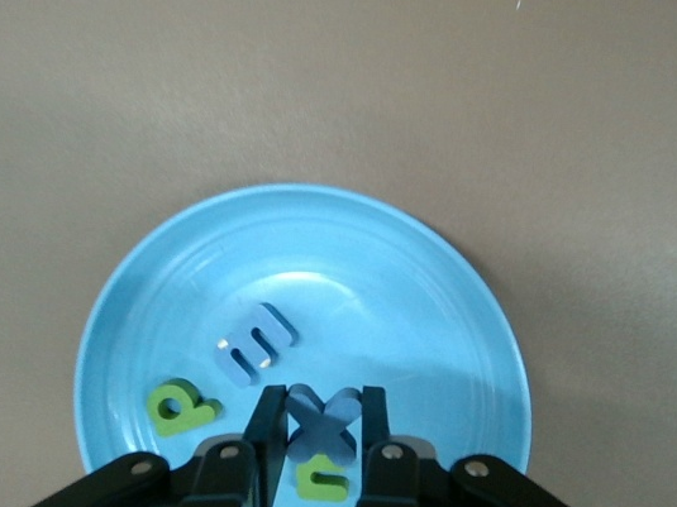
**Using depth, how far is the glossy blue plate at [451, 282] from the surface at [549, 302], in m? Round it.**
They're about 0.05 m apart.

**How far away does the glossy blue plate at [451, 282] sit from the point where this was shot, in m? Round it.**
About 0.21 m.

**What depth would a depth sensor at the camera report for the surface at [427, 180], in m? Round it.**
It's roughly 0.22 m from the lens.

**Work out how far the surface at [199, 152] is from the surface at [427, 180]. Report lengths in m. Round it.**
Looks like 0.11 m.

